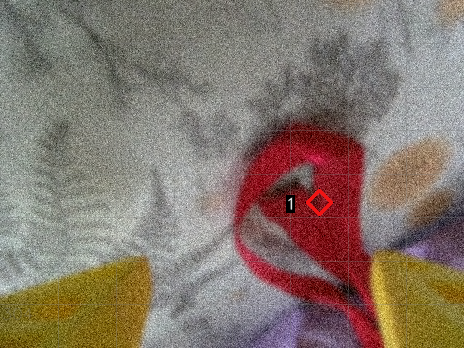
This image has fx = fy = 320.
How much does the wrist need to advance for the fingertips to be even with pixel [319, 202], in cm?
3.9 cm.

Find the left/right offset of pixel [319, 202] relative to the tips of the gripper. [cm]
Right by 2.6 cm.

